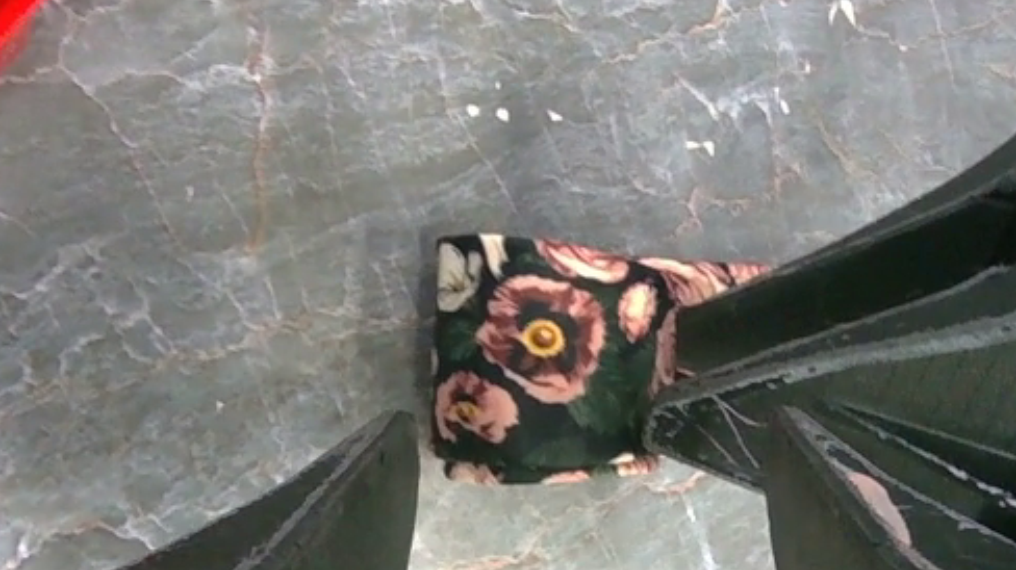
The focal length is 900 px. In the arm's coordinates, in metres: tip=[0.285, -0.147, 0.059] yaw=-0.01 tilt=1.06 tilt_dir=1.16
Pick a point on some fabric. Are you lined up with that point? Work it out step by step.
Fabric: at (556, 311)
Spot straight below the gripper: (553, 427)
Error right in the picture ≈ 0.001 m
Error up in the picture ≈ 0.021 m
Picture right, in the arm's axes = (cos(yaw), sin(yaw)) = (cos(-0.01), sin(-0.01)) = (1.000, -0.010)
Picture up, in the arm's axes = (-sin(yaw), cos(yaw)) = (0.010, 1.000)
Move = error right · picture right + error up · picture up = 0.001 · (1.000, -0.010) + 0.021 · (0.010, 1.000) = (0.001, 0.021) m
New position = tip + move = (0.285, -0.147) + (0.001, 0.021) = (0.286, -0.126) m
Distance to move = √(0.001² + 0.021²) = 0.021 m
Lined up (within 0.02 m)? 0.021 ≥ 0.02, so no
